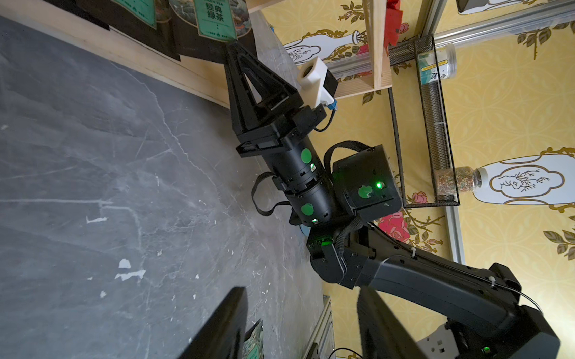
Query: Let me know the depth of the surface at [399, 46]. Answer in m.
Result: 0.658
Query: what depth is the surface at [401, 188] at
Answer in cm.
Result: 65.4
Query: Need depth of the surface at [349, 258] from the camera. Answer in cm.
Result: 26.1
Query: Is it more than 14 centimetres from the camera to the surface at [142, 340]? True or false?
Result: true
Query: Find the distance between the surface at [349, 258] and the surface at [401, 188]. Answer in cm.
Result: 48.0
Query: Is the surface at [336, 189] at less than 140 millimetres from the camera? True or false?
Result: false
